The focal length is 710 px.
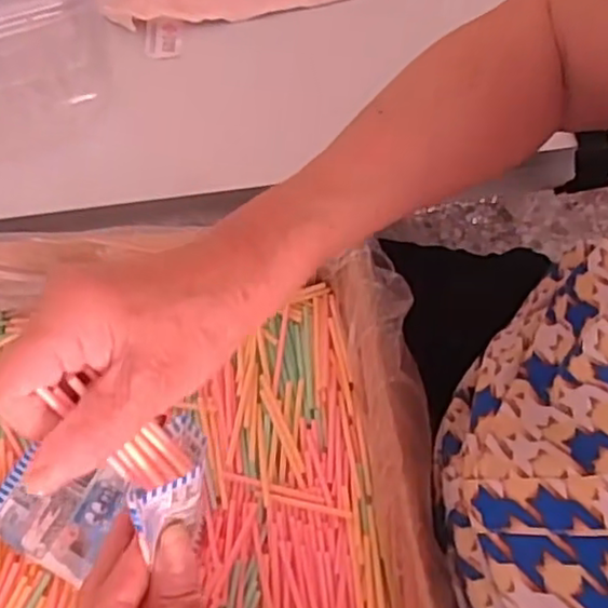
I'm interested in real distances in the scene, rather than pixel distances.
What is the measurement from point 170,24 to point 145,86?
0.06 meters

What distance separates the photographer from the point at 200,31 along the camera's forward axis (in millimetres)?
552

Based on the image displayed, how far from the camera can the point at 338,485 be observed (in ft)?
1.36

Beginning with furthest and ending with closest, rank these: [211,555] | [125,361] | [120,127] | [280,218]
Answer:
[120,127] > [211,555] > [280,218] > [125,361]

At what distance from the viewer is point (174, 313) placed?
0.27 m

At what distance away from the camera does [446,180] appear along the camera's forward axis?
33.7 cm

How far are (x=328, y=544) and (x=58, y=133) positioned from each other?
13.05 inches

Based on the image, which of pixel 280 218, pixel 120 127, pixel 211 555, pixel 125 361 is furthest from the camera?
pixel 120 127

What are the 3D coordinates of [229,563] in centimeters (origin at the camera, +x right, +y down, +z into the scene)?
(-4.2, 14.0, 40.3)

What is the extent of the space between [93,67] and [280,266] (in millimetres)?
313

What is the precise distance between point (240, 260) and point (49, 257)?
7.45 inches

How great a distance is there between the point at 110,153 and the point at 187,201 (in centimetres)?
8.2

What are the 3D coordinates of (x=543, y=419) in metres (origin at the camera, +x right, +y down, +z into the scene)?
(0.114, 0.053, 0.352)

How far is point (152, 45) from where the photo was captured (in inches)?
21.27

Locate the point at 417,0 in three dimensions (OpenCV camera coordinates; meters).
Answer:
(0.096, -0.259, 0.580)

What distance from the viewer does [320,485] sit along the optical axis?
0.42m

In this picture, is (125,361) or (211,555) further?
(211,555)

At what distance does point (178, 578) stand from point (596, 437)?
0.618 feet

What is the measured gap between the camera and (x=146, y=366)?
10.59 inches

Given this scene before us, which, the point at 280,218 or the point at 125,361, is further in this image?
the point at 280,218

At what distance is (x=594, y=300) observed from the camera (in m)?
0.34

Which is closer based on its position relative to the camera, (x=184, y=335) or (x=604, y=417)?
(x=184, y=335)

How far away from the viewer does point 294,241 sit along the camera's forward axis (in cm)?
29.8
